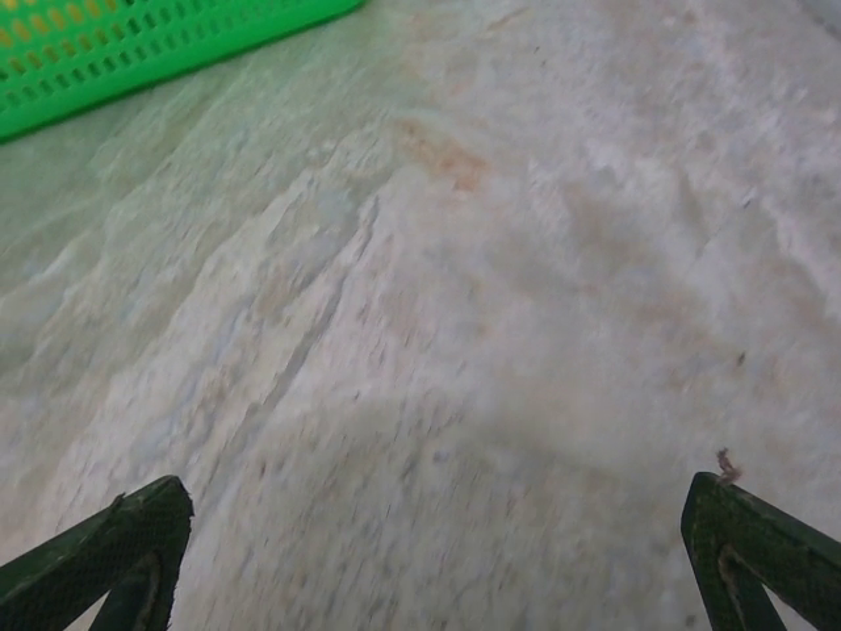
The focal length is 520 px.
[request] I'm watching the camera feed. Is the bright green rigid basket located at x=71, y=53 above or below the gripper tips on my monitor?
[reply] The bright green rigid basket located at x=71, y=53 appears above the gripper tips in the frame.
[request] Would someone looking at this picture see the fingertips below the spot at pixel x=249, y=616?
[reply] No.
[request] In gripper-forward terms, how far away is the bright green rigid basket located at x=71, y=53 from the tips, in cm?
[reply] 18.0 cm in the pointing direction.
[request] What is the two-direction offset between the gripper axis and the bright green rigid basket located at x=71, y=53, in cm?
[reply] Move 16.1 cm to the left and 7.9 cm up.
